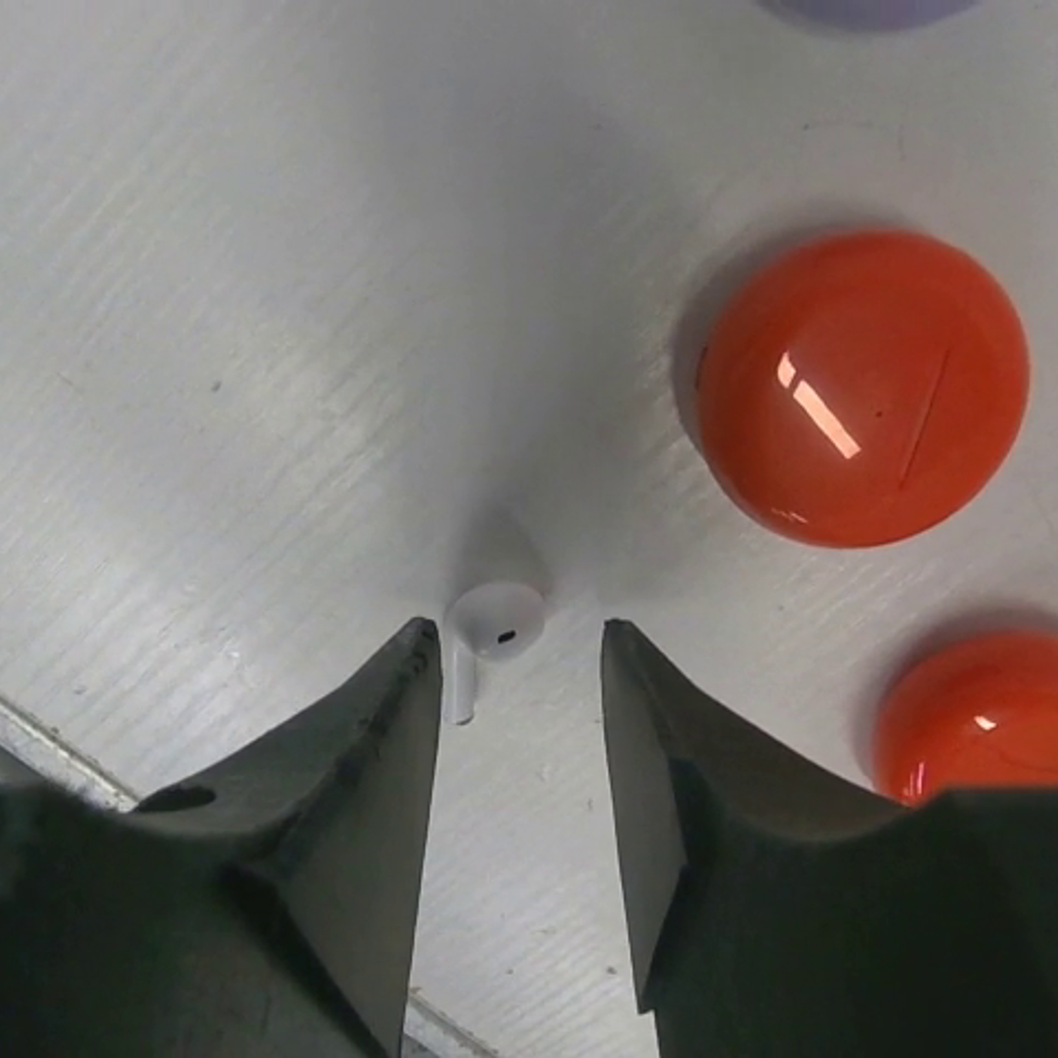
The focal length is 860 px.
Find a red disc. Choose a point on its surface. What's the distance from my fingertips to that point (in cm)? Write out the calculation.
Where the fingertips would meet: at (521, 637), depth ~ 14.9 cm
Red disc: at (862, 373), depth ~ 12.3 cm
Ahead = object depth - fingertip depth = 12.3 - 14.9 = -2.6 cm
Right of the fingertips ~ 4.9 cm
Down from the fingertips ~ -4.1 cm
Straight-line distance = sqrt(ahead**2 + right**2 + down**2) = sqrt((-2.6)**2 + 4.9**2 + (-4.1)**2) = 6.9 cm
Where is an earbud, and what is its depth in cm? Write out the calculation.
Position in the image: (494, 618)
Edge pixels: (445, 617), (497, 660)
Apparent size = sqrt((497 - 445)**2 + (660 - 617)**2) = 67 px
True size ~ 1.3 cm
Depth = focal length * true size / apparent size = 860 * 1.3 / 67 = 16.7 cm
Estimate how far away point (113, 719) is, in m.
0.17
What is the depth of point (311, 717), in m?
0.10
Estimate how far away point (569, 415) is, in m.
0.15
